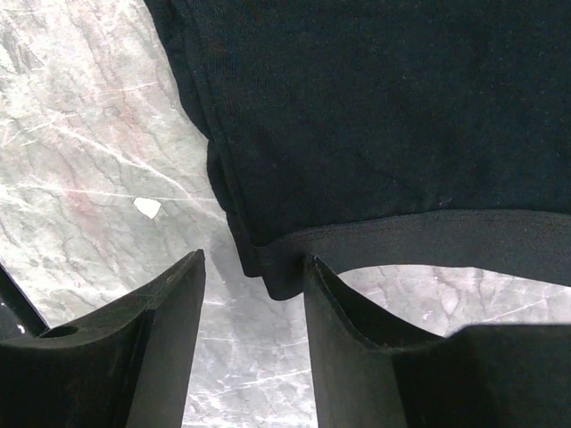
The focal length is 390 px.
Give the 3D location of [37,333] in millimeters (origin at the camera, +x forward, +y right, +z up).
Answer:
(183, -122, -59)

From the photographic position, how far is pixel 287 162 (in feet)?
0.450

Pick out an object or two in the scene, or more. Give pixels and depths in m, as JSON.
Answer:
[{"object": "black fabric", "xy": [417, 107], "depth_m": 0.129}]

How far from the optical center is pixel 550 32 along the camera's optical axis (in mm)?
118

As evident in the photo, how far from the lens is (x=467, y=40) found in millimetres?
119

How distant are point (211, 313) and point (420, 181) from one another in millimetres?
110

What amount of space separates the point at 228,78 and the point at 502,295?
0.159 meters

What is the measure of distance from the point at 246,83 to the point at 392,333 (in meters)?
0.087

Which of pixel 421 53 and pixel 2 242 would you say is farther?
pixel 2 242

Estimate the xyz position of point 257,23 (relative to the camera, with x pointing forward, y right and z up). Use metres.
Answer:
(0.115, -0.009, 0.057)

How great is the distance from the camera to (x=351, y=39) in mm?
118

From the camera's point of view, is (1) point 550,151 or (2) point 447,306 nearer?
(1) point 550,151

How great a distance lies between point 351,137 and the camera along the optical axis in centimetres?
13.3

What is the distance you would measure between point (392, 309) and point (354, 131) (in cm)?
9.6

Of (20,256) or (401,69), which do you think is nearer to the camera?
(401,69)

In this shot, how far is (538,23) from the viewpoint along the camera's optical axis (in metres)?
0.117

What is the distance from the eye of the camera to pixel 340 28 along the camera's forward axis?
116 millimetres

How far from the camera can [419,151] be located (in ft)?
0.445
